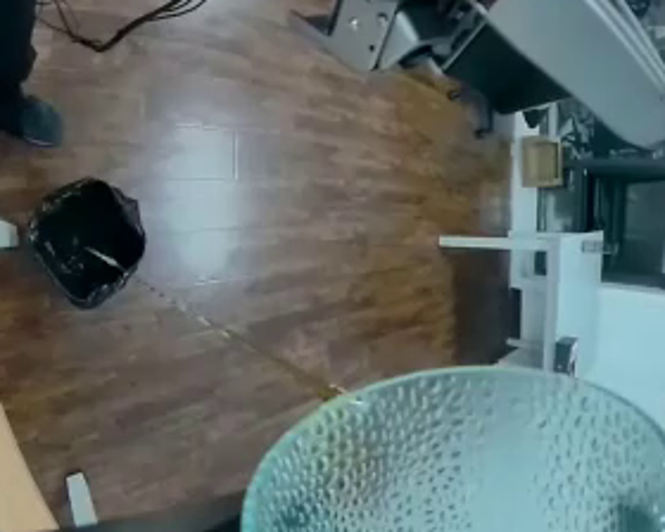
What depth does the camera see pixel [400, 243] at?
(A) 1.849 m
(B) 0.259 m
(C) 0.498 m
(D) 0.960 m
(A)
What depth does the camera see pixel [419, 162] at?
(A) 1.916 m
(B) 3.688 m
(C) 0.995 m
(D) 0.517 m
(A)
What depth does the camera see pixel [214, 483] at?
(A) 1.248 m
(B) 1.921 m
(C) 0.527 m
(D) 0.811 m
(A)
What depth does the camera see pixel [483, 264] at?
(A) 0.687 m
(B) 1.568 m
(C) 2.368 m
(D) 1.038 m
(C)
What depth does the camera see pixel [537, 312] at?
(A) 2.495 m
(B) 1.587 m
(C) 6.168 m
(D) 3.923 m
(A)
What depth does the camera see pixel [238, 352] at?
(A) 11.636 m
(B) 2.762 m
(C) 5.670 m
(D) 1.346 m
(D)
